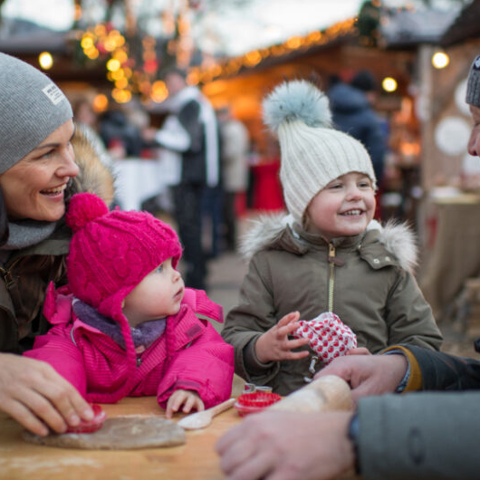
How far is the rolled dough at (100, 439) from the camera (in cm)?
153.8
